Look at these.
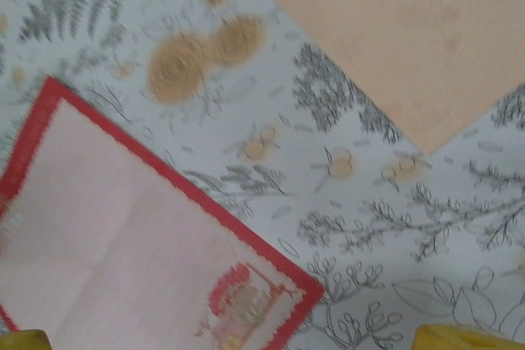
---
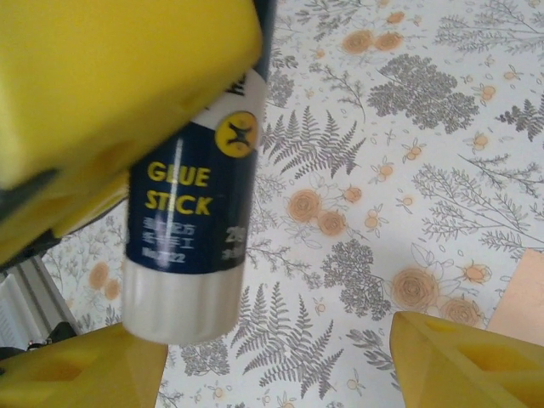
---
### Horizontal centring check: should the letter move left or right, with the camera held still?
right

